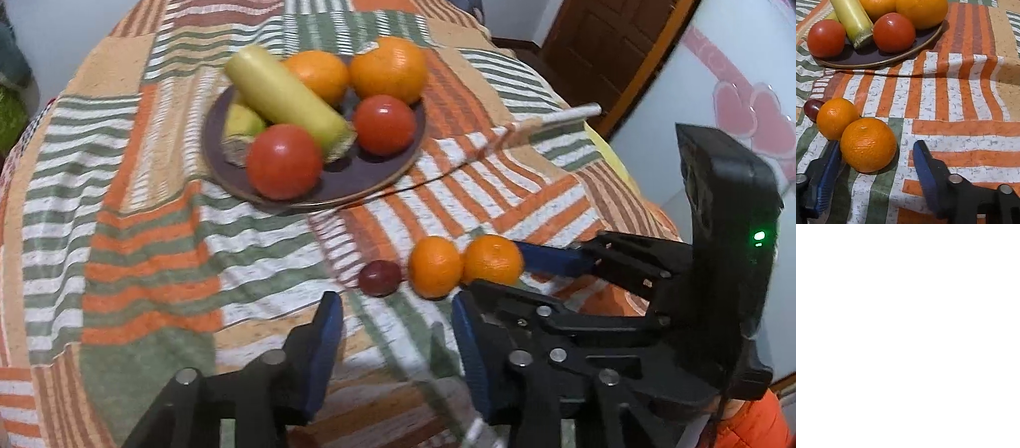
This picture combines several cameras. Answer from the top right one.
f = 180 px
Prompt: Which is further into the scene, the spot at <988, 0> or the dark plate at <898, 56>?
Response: The spot at <988, 0>.

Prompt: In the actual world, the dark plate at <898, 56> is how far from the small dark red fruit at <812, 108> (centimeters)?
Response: 9.7 cm.

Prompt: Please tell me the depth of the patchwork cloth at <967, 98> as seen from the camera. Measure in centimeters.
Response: 15.3 cm.

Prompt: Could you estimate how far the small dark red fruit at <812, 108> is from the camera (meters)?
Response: 0.140 m.

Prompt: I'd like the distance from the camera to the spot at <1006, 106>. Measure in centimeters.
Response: 14.3 cm.

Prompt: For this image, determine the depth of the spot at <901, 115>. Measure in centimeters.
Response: 14.0 cm.

